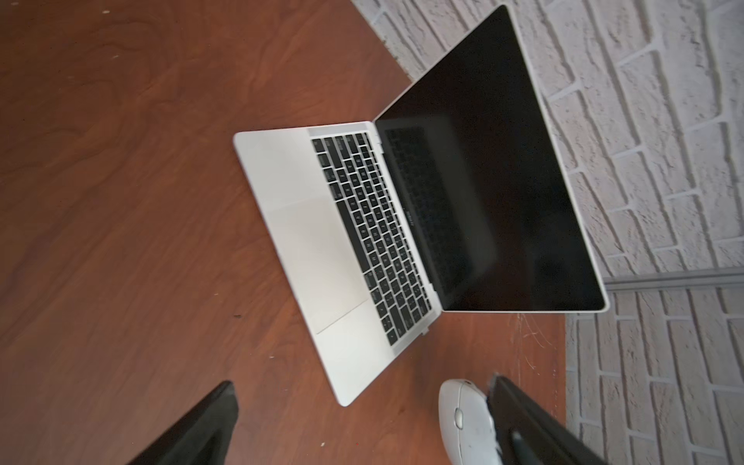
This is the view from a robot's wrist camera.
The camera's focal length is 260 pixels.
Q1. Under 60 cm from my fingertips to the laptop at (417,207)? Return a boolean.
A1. true

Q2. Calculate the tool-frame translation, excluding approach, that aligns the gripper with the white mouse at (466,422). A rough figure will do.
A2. right 9 cm, down 15 cm

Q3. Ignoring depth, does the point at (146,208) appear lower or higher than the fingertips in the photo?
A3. higher

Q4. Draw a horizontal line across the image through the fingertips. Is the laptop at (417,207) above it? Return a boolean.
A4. true

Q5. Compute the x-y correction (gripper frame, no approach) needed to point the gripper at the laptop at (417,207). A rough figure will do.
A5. right 8 cm, down 6 cm

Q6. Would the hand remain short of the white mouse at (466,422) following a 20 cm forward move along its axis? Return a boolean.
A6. false

